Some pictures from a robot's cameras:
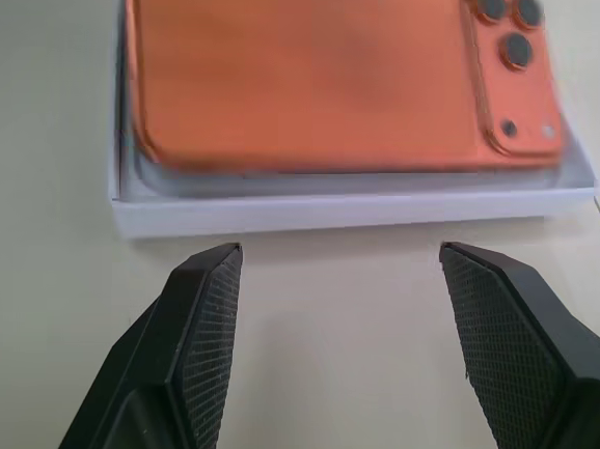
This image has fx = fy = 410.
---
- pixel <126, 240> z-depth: 5.6 inches
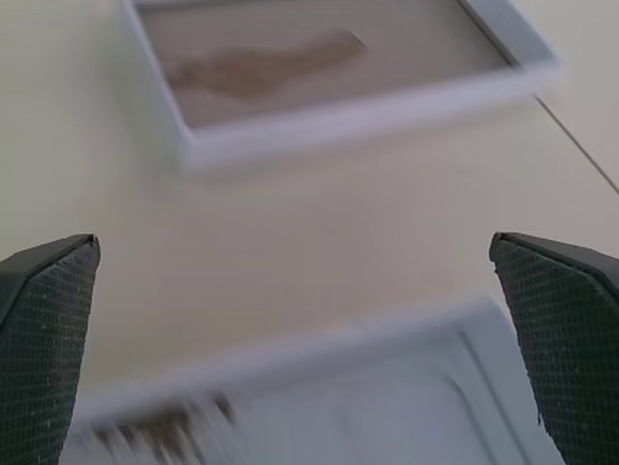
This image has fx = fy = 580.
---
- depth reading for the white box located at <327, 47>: 11.1 inches
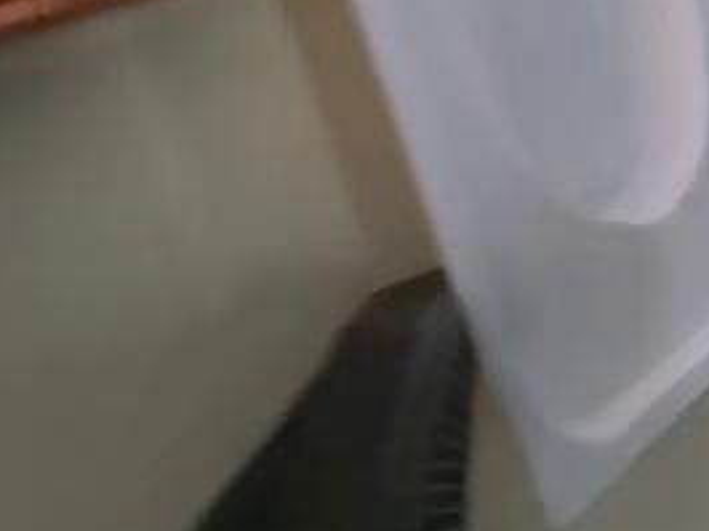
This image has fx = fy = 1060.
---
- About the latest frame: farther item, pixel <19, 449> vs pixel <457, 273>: Pixel <457, 273>
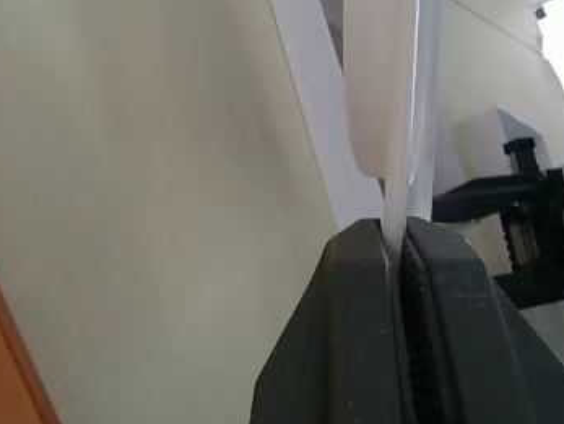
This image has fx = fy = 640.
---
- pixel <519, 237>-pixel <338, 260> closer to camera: Pixel <338, 260>
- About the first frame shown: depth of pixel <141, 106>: 5.0 inches
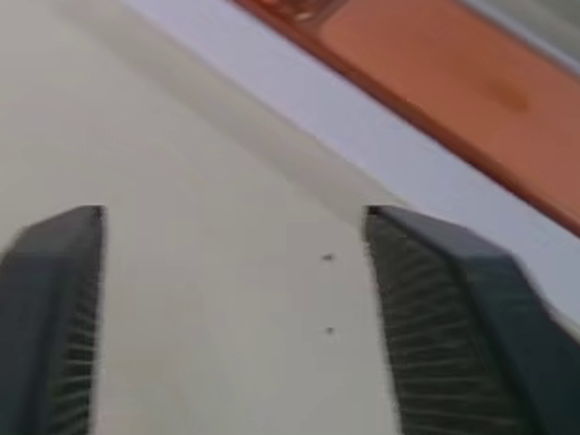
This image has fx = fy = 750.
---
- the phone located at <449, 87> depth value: 9.1 inches
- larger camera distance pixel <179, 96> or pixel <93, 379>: Pixel <179, 96>
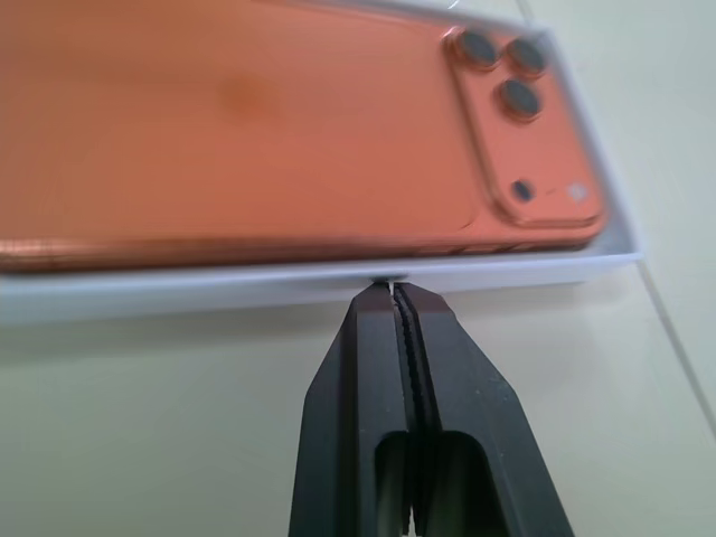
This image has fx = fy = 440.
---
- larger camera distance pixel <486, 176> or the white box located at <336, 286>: Pixel <486, 176>
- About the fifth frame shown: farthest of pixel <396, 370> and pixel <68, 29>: Pixel <68, 29>
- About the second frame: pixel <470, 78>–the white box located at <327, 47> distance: 3.0 inches
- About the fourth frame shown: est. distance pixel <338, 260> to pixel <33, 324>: 3.5 inches
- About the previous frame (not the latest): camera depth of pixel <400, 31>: 9.4 inches
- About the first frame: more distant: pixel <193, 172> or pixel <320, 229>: Pixel <320, 229>
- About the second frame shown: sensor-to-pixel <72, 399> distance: 3.2 inches
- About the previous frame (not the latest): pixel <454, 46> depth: 9.8 inches
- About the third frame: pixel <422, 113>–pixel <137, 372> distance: 1.5 inches
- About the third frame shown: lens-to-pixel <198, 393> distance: 3.5 inches
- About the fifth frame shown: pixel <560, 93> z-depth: 10.1 inches
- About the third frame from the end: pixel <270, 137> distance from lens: 9.1 inches
